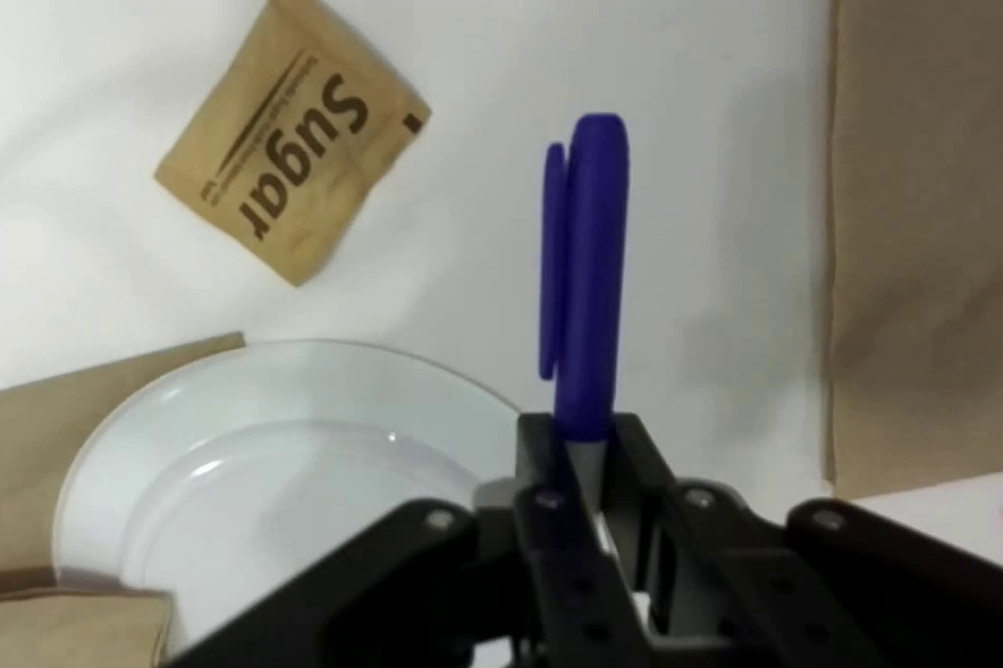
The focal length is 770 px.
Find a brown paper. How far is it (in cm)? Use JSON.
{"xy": [310, 117], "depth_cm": 19.9}
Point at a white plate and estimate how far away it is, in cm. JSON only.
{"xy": [273, 446], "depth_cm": 23.8}
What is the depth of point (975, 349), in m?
0.214
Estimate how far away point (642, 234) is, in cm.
20.8
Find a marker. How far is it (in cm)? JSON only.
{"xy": [582, 175], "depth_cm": 14.2}
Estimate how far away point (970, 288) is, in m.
0.207
